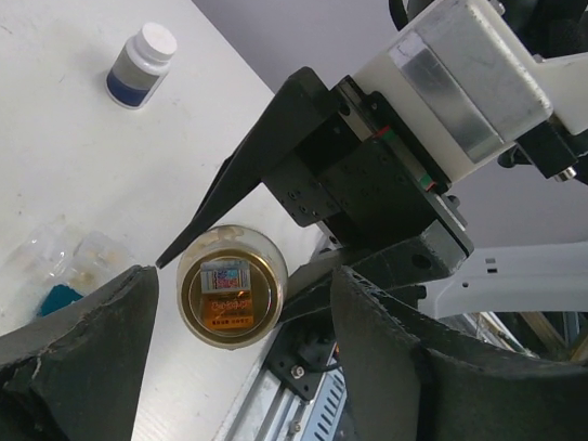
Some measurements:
I want to know the distance between the gripper fingertips and the vial located at (x=139, y=70). [centimetres] Answer in JSON.
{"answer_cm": 33.9}

How far does the arm still need to advance before the fingertips are even with the white cap located at (x=153, y=43), in centimetres? Answer in JSON.
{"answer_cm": 31.2}

Is the white cap located at (x=153, y=43) right of the gripper or left of it? Answer in JSON.
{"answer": "left"}

